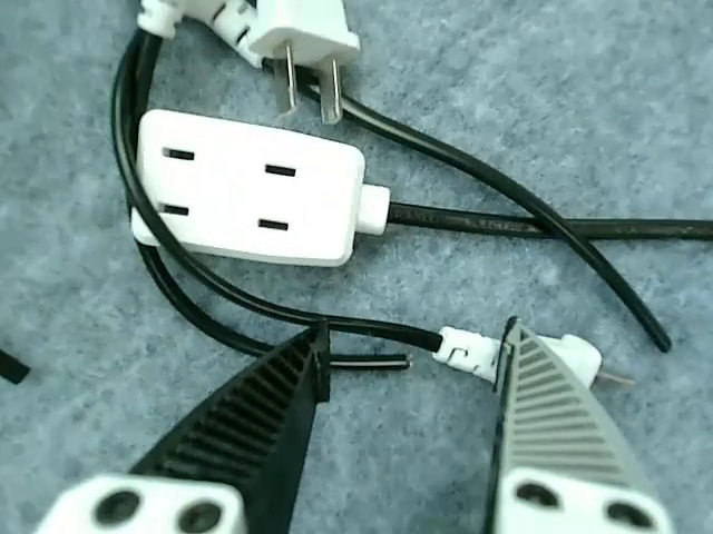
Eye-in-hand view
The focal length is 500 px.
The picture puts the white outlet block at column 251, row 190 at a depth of 0.113 metres.
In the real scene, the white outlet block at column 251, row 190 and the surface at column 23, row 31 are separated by 0.074 metres, point to point.
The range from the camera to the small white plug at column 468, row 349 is 0.125 metres.
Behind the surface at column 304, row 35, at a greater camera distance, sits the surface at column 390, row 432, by 0.031 metres.
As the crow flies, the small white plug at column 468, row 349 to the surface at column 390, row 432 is 0.035 metres.
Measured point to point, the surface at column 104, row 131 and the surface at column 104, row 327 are 0.051 metres apart.
